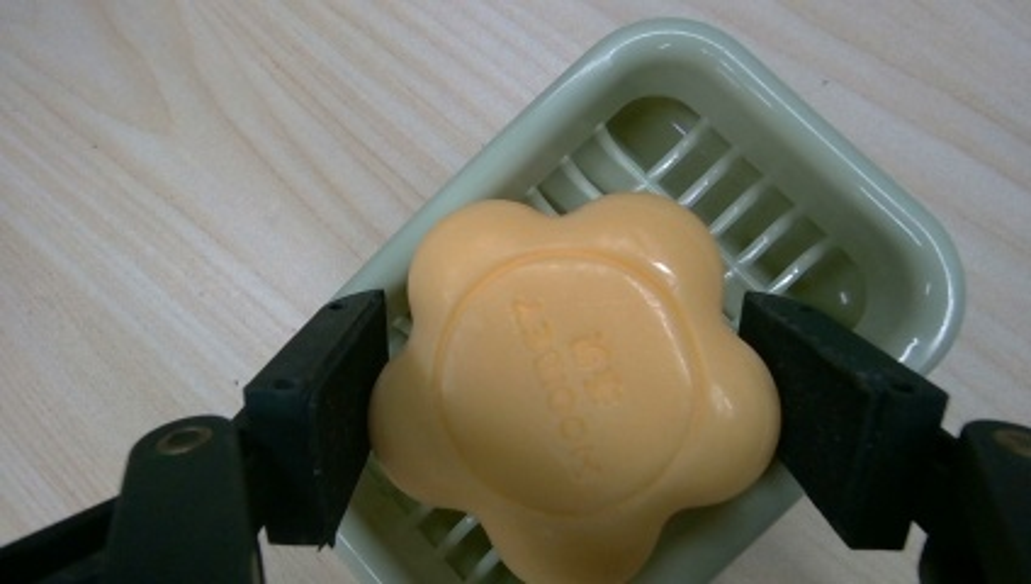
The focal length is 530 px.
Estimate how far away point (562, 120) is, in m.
0.112
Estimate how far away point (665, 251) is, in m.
0.071
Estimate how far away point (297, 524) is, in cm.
6.8
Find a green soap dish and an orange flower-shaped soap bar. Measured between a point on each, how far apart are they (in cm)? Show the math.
Green soap dish: pixel (667, 118), depth ≈ 11.9 cm
Orange flower-shaped soap bar: pixel (577, 412), depth ≈ 7.0 cm
Difference across the image ≈ 6.1 cm
Depth difference = 11.9 − 7.0 = 4.9 cm
Straight-line distance = √(difference across the image² + depth difference²) = √(6.1² + 4.9²) = 7.8 cm
